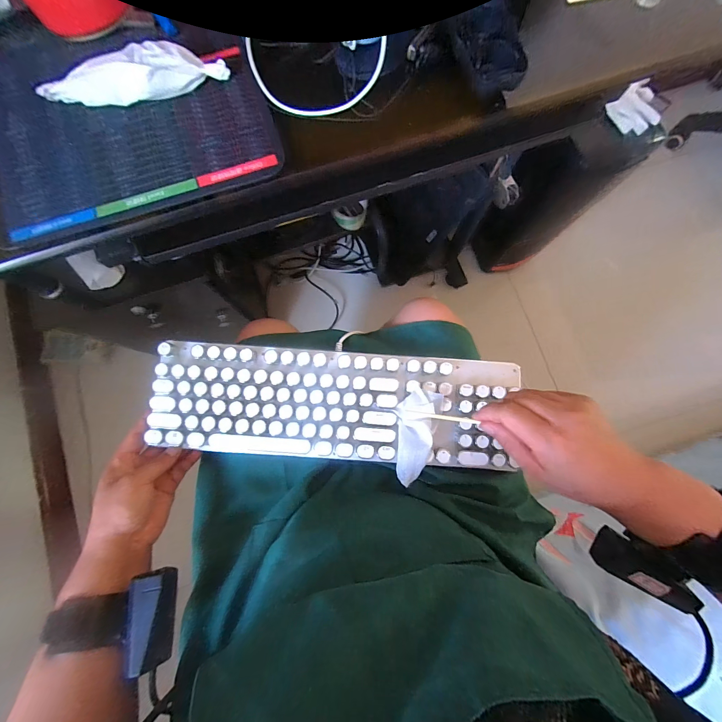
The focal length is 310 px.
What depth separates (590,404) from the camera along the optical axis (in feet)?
0.86

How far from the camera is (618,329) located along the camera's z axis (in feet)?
5.57

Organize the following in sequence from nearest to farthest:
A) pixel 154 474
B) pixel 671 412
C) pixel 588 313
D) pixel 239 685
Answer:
pixel 239 685 → pixel 154 474 → pixel 671 412 → pixel 588 313

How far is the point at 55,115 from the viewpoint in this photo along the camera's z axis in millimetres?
288

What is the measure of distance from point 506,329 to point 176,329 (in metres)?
0.93

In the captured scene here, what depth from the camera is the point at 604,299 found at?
1709 mm

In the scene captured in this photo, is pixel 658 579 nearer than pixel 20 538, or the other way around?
pixel 658 579

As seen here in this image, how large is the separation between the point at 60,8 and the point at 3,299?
984 mm

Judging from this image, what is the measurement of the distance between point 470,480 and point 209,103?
0.47 metres

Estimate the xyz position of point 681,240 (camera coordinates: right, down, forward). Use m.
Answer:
(1.325, -0.498, 1.300)

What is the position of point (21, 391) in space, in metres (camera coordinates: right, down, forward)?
(-0.935, 0.084, 0.865)

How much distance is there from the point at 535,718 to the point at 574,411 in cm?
18.8

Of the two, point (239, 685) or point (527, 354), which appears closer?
point (239, 685)

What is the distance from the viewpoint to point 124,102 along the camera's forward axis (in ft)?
0.94

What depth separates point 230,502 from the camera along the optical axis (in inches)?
14.55

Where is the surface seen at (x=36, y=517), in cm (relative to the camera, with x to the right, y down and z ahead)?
(-92.9, 44.7, 90.0)

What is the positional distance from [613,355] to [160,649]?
2.19 meters

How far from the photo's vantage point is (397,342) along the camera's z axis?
41.7 cm

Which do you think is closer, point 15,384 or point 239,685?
point 239,685

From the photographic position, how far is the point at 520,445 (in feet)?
0.84

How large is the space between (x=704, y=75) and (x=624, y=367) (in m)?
1.22

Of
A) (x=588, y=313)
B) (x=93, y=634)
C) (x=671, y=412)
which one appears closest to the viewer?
(x=93, y=634)

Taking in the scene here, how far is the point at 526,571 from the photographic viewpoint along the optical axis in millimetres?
325
